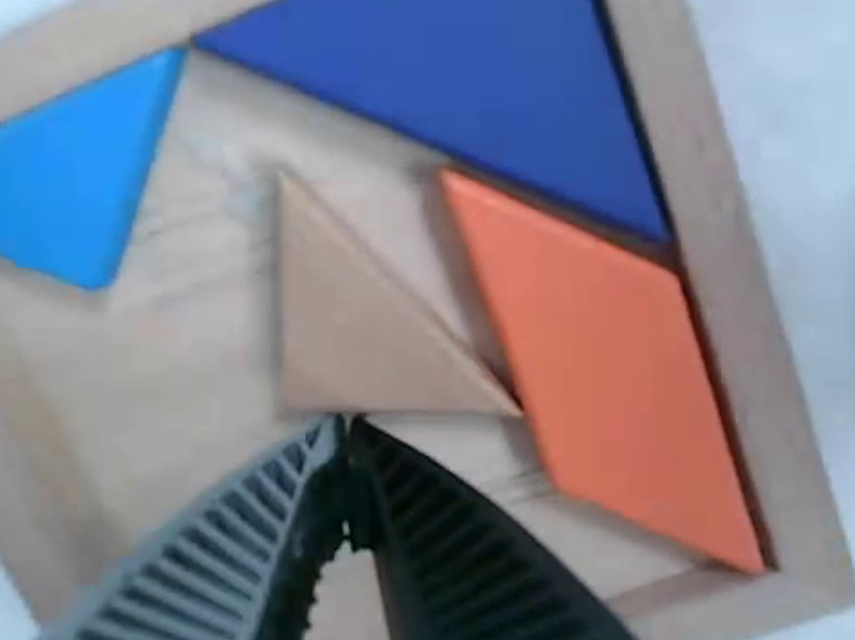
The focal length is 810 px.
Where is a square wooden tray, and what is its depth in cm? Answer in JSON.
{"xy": [723, 252], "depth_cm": 10.6}
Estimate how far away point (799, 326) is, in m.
0.117
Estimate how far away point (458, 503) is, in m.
0.103
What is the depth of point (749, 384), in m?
0.111
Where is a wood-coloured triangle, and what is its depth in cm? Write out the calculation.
Location: (357, 322)
Edges: (287, 405), (408, 286)
Size in the image = sqrt((408 - 287)^2 + (405 - 286)^2) = 170 px
True size ≈ 2.5 cm
Distance from the camera = focal length * true size / size in the image = 810 * 2.5 / 170 = 11.9 cm
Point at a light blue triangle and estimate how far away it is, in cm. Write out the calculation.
Location: (40, 179)
Edges: (18, 116), (96, 288)
Size in the image = sqrt((96 - 18)^2 + (288 - 116)^2) = 189 px
True size ≈ 2.4 cm
Distance from the camera = focal length * true size / size in the image = 810 * 2.4 / 189 = 10.3 cm
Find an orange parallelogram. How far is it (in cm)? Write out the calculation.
Location: (601, 353)
Edges: (521, 401), (698, 337)
Size in the image = sqrt((698 - 521)^2 + (401 - 337)^2) = 188 px
True size ≈ 2.5 cm
Distance from the camera = focal length * true size / size in the image = 810 * 2.5 / 188 = 10.8 cm
